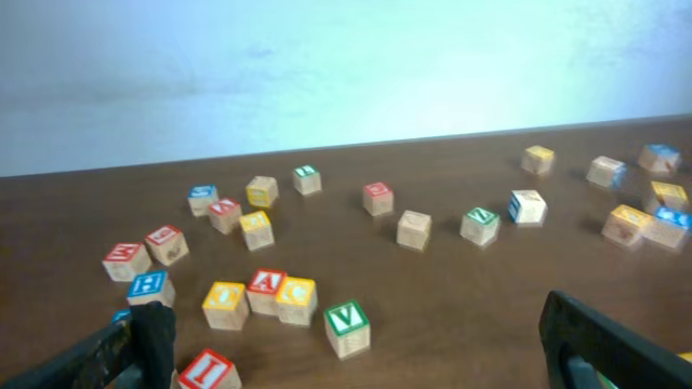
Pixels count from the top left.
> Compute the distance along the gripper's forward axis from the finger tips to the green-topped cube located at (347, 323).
about 5.7 inches
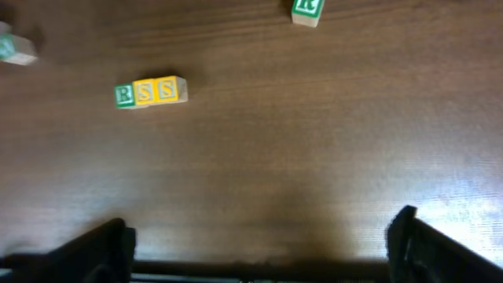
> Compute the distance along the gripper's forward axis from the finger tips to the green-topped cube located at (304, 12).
about 9.6 inches
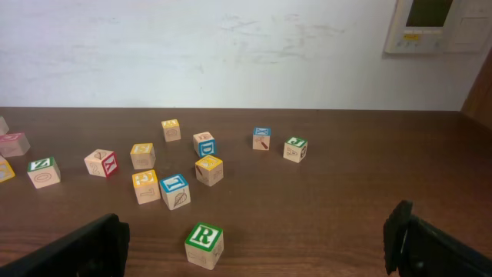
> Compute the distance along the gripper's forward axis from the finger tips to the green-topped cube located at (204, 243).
about 4.4 inches
